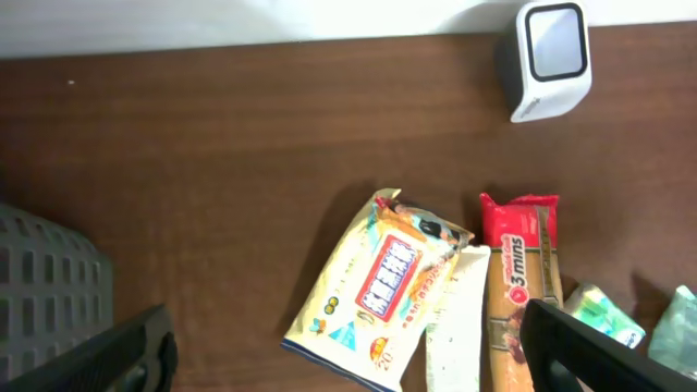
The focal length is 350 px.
What's the range from the camera to the point at x=131, y=51? Measure in centimeters. 46.6
What's the range from the camera to the grey basket @ x=45, y=294? Measure in centimeters. 28.2
What's the range from the camera to the point at x=327, y=149? Measure in centimeters. 44.8
What's the range from the camera to the point at x=141, y=170? Measure in centimeters. 42.9
What's the range from the camera to the point at x=203, y=173? Measure in centimeters. 43.2
